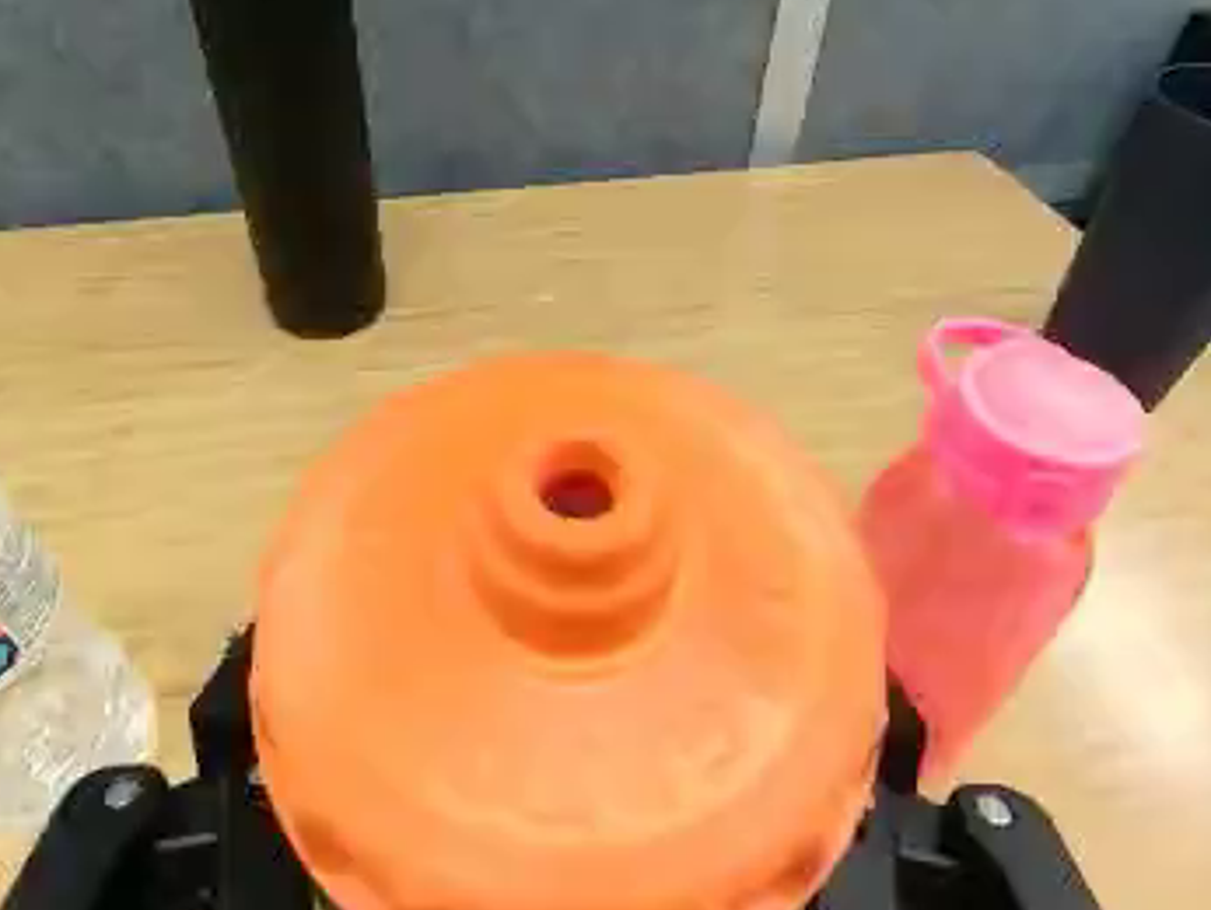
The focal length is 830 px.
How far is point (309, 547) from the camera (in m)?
0.090
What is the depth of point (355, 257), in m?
0.479
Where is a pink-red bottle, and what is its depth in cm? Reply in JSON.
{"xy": [981, 516], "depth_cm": 21.5}
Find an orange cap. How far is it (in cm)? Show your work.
Location: (568, 645)
Endpoints: (253, 680), (880, 680)
Apparent size = 880 - 253 = 627 px
Real size ~ 6.3 cm
Distance from the camera = focal length * real size / apparent size = 830 * 6.3 / 627 = 8.3 cm
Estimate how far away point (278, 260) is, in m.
0.468
